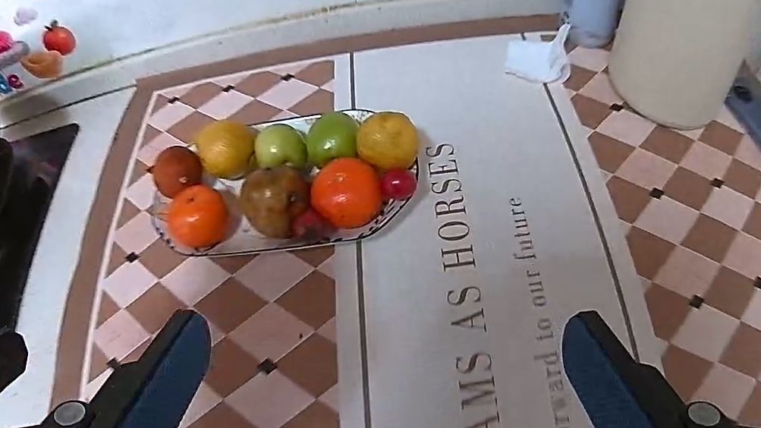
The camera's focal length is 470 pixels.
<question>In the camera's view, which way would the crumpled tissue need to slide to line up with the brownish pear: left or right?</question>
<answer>Left</answer>
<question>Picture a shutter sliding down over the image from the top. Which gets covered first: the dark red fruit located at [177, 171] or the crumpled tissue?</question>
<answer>The crumpled tissue</answer>
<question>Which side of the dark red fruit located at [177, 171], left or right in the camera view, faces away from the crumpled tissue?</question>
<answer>Left</answer>
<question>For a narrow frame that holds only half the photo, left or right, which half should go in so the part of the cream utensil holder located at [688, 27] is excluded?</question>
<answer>Left</answer>
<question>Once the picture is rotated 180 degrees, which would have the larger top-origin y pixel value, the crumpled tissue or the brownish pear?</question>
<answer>The crumpled tissue</answer>
